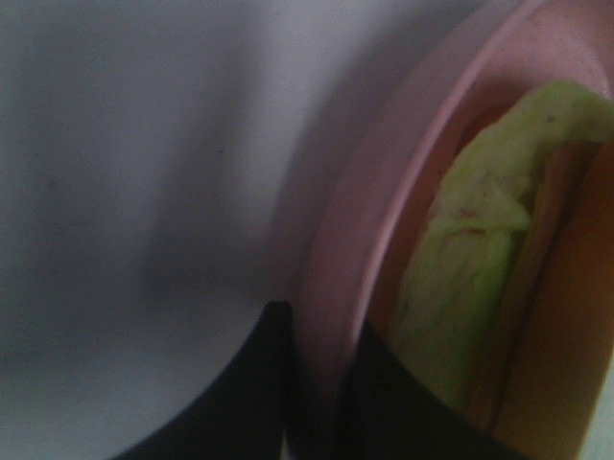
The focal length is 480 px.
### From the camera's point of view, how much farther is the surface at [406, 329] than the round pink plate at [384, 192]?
By about 34 millimeters.

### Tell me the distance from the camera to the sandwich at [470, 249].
Roughly 121 millimeters from the viewpoint.

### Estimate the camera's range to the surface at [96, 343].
About 118 millimeters from the camera.

